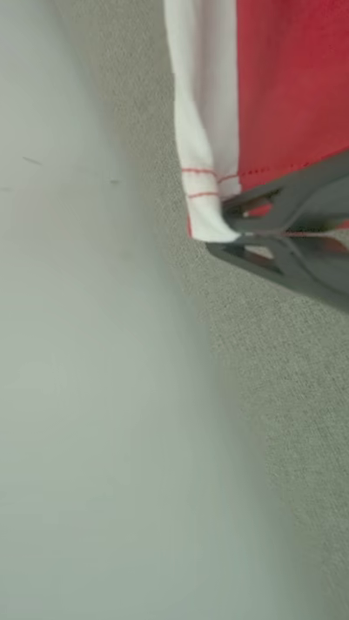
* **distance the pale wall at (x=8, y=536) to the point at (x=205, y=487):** 146 millimetres.
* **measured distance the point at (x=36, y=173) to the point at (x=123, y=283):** 126 millimetres.
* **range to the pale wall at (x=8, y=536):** 271 millimetres.
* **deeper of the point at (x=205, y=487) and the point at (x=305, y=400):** The point at (x=205, y=487).
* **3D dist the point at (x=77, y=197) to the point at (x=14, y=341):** 146 millimetres.
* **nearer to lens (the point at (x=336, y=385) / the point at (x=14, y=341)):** The point at (x=336, y=385).
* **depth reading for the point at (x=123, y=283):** 374 millimetres.
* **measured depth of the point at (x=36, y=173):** 367 millimetres.
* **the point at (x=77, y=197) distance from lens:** 381 millimetres.
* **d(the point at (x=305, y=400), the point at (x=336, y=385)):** 24 millimetres.
